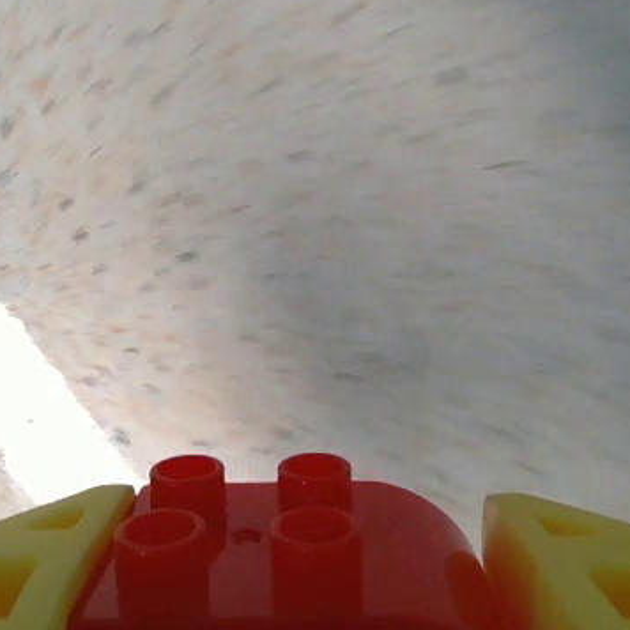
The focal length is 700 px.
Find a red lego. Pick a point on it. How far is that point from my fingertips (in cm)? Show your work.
Where the fingertips would meet: pixel (315, 526), depth ≈ 9.3 cm
Red lego: pixel (315, 576), depth ≈ 6.6 cm
Forward = object depth - fingertip depth = 6.6 - 9.3 = -2.7 cm
Right of the fingertips ≈ 0.0 cm
Down from the fingertips ≈ -0.5 cm
Distance = sqrt(forward^2 + right^2 + down^2) = sqrt((-2.7)^2 + 0.0^2 + (-0.5)^2) = 2.7 cm
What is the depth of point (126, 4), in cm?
16.2
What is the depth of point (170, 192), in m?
0.162
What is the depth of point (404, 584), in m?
0.070
